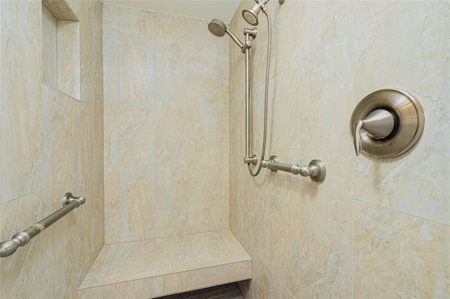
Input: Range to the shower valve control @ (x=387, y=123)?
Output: 51.3 cm
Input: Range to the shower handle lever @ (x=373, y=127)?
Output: 52.2 cm
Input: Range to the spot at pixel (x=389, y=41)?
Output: 54.0 cm
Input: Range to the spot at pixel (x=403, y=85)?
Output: 51.3 cm
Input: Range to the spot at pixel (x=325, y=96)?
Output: 70.7 cm
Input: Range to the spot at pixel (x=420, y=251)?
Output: 49.2 cm
